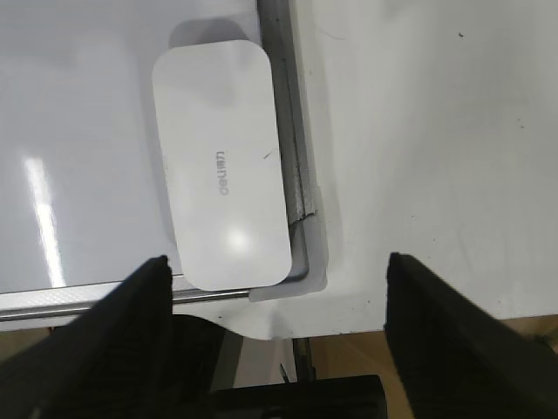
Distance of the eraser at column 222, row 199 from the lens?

approximately 226 millimeters

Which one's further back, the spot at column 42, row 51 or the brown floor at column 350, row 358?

the brown floor at column 350, row 358

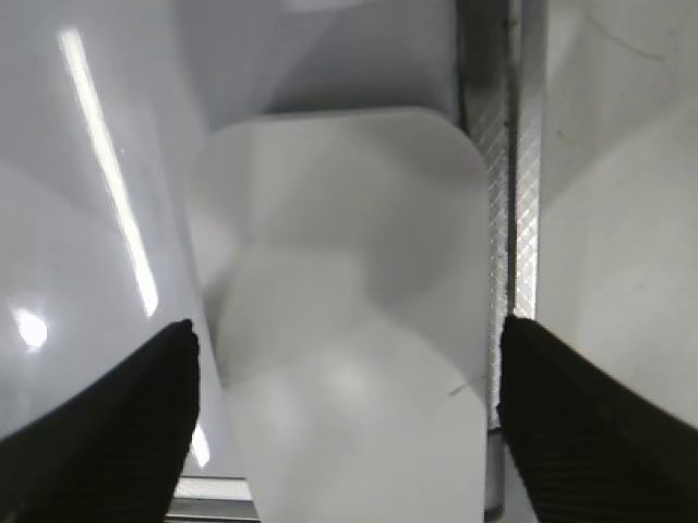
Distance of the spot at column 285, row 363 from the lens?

approximately 122 millimeters

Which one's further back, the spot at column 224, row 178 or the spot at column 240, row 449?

the spot at column 240, row 449

